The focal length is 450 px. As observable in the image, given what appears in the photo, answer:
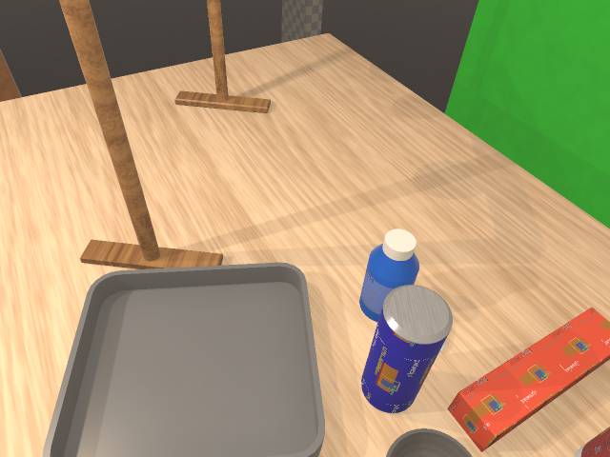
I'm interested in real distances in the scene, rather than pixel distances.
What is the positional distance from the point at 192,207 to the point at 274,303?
0.193m

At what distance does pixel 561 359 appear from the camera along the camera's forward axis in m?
0.425

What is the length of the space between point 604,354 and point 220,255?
0.408 m

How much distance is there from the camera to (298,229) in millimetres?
581

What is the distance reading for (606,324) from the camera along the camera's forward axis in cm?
45.5

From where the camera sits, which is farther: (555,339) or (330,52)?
(330,52)

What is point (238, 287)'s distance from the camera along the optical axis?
1.674 ft

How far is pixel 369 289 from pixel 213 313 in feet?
0.553

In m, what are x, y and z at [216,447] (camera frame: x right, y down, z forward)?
(-0.076, 0.190, 0.390)

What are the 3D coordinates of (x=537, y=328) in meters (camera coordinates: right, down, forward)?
(0.253, 0.110, 0.493)

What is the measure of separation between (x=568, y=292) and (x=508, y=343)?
11.6cm

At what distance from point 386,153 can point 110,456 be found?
534 millimetres

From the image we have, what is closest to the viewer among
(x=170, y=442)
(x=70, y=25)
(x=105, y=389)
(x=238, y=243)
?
(x=70, y=25)

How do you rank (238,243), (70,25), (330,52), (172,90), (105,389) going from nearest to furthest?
(70,25), (105,389), (238,243), (172,90), (330,52)

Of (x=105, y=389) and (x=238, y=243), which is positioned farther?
(x=238, y=243)

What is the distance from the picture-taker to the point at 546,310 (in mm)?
510

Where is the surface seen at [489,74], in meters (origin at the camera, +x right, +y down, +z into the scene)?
(0.636, -0.530, 1.556)

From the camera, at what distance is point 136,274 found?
0.483 meters

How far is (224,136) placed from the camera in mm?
717

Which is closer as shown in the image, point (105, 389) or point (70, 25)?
point (70, 25)

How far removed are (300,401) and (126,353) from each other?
0.179 m

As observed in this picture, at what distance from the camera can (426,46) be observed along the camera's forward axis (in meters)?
2.434

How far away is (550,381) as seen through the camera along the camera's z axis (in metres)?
0.409
